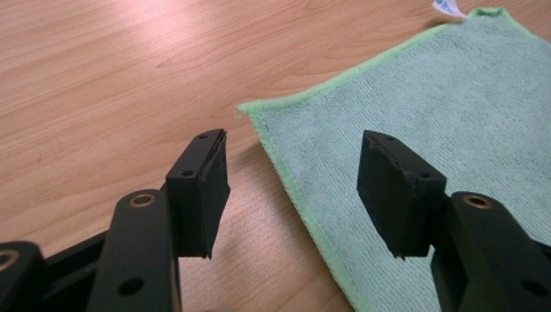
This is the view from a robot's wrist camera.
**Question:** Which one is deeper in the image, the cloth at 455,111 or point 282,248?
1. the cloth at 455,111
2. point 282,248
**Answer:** 1

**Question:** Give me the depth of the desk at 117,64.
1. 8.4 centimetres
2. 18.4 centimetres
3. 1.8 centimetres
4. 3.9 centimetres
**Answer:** 2

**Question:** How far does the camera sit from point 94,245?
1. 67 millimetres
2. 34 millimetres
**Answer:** 1

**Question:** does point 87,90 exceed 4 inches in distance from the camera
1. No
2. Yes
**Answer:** 2

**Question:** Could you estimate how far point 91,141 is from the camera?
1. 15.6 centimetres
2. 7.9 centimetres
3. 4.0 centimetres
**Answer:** 1

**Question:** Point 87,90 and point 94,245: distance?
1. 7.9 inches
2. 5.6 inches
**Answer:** 2

